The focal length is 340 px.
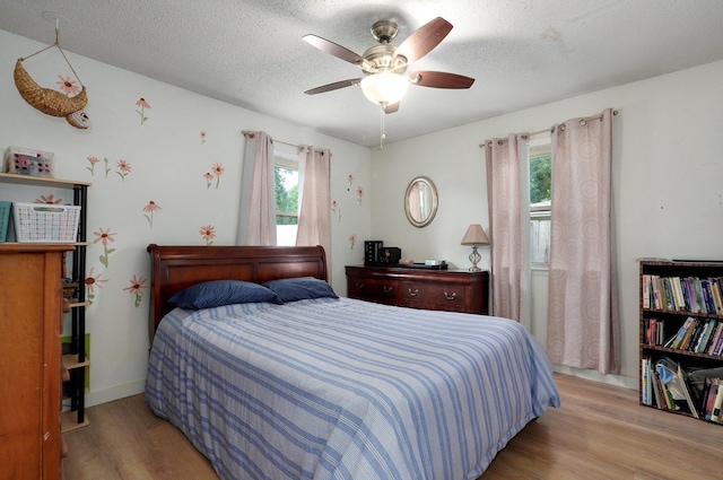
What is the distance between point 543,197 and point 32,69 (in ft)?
14.1

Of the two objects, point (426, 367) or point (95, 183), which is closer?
point (426, 367)

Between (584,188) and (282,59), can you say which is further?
(584,188)

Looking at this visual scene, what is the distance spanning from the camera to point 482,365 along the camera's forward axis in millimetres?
1673

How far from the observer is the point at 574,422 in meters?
2.29

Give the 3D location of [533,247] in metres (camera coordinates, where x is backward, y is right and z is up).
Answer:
(-3.52, 1.77, -0.08)

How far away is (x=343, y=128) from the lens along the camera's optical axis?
3.99m

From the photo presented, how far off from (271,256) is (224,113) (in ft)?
4.77

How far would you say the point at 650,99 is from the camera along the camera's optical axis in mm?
2809

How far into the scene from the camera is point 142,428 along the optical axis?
7.29 ft

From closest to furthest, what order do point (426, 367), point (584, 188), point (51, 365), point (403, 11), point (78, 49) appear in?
point (51, 365)
point (426, 367)
point (403, 11)
point (78, 49)
point (584, 188)

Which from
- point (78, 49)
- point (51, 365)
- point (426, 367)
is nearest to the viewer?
point (51, 365)

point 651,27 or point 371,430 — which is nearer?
point 371,430

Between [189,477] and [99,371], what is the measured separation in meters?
1.38

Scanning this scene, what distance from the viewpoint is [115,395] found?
262 centimetres

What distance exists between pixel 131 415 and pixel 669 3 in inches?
167

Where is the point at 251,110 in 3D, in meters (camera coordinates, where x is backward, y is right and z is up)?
(-3.47, -1.12, 1.32)

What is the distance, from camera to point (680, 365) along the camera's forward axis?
258 centimetres

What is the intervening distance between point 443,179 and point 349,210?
1.27 m

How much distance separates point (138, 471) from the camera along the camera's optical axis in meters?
1.80

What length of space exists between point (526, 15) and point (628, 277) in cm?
227

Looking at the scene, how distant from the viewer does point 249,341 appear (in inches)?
72.8

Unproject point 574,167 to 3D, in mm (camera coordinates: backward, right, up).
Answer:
(-3082, 1923, 653)
